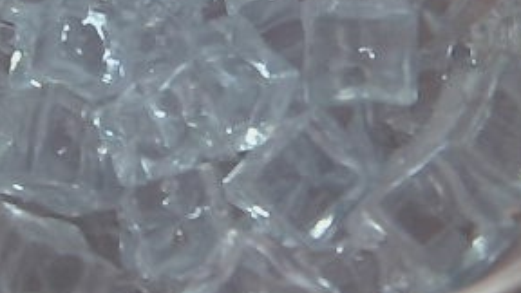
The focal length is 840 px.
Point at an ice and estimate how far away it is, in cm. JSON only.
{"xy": [384, 44], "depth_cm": 18.7}
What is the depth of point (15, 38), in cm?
19.7
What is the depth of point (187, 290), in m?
0.15
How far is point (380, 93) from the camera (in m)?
0.18
